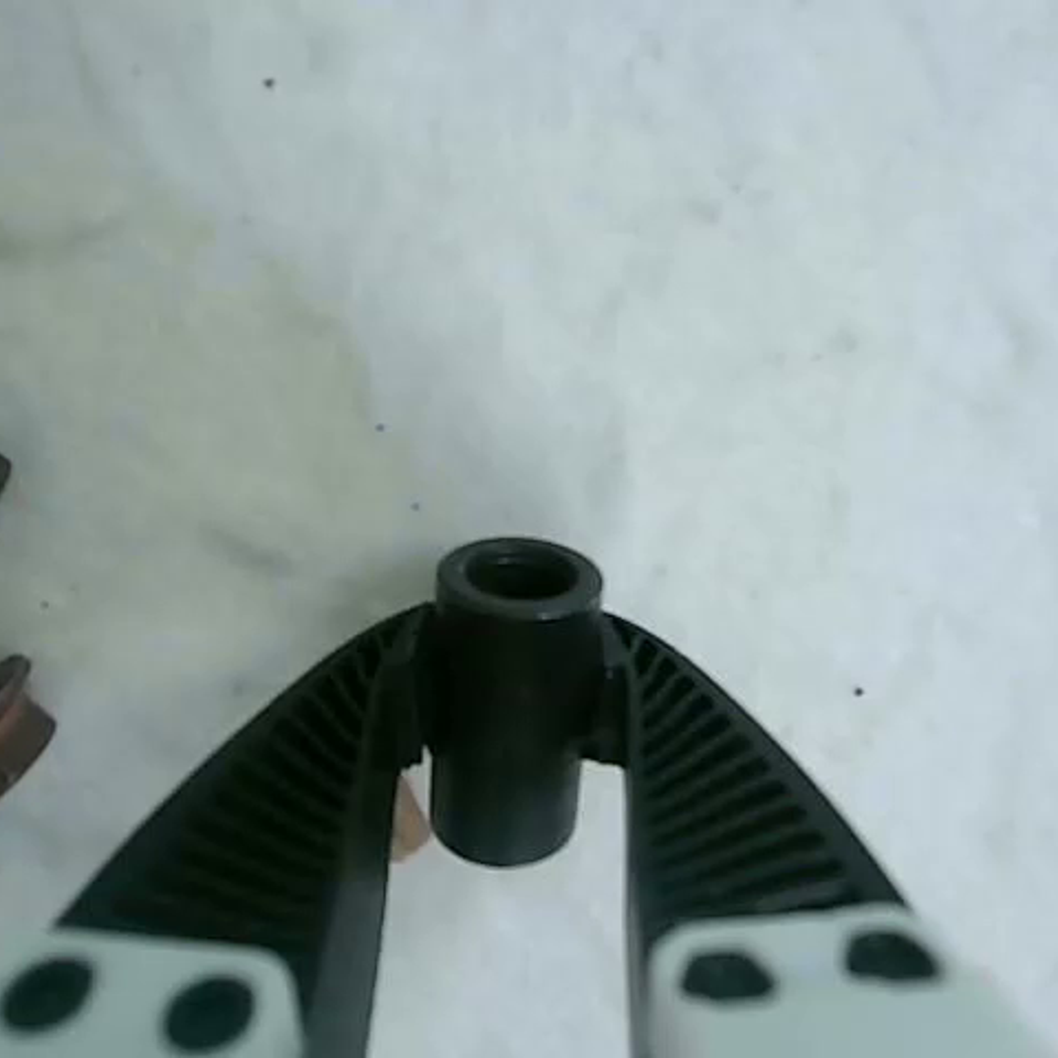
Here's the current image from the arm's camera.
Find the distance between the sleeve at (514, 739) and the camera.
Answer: 4.6in
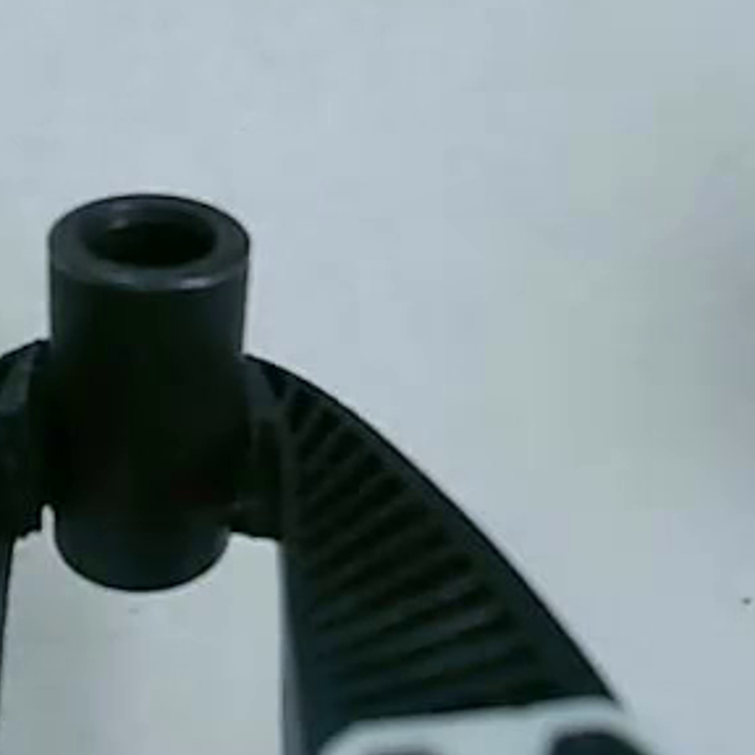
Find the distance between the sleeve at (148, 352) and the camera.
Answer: 4.4in
